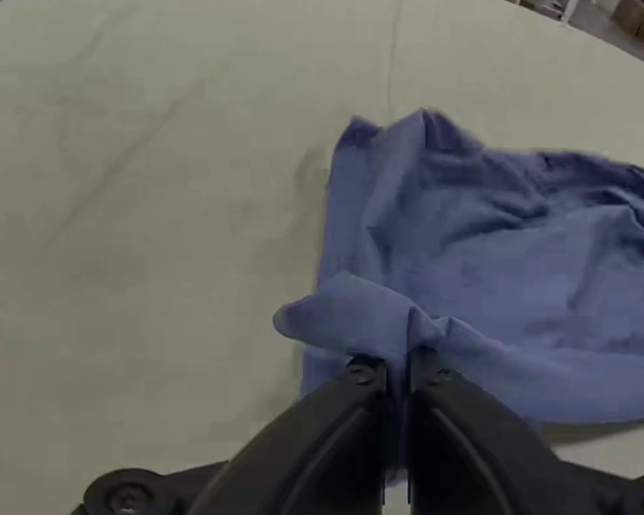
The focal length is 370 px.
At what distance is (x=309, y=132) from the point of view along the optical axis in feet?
1.115

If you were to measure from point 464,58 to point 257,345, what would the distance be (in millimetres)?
498

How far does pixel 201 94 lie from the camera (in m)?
0.357

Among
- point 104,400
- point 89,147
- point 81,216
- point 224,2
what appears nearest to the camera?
point 104,400

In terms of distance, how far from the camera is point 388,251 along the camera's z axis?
8.64 inches

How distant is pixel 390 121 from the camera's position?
36.3 centimetres

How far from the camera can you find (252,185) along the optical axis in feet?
0.975

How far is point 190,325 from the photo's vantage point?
230 millimetres

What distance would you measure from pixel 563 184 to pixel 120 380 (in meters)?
0.401

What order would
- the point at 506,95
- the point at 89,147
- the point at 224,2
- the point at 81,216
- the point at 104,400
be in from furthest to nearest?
the point at 224,2, the point at 506,95, the point at 89,147, the point at 81,216, the point at 104,400

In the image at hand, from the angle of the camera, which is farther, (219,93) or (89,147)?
(219,93)

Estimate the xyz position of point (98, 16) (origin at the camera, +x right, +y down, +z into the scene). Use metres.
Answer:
(-0.383, -0.353, 0.455)

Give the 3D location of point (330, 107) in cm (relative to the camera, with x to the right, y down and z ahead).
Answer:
(0.5, -15.3, 36.6)

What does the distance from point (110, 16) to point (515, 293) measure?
65.2cm

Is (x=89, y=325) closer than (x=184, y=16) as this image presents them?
Yes

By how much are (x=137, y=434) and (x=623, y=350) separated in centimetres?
29.6

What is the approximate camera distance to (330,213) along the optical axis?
280mm

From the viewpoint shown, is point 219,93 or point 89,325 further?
point 219,93

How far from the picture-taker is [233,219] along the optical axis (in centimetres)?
27.7

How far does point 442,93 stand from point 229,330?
1.198ft

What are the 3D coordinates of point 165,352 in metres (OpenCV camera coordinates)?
(-0.097, 0.060, 0.219)

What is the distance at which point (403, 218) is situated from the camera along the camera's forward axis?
229 mm

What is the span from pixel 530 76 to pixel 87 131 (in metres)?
0.614
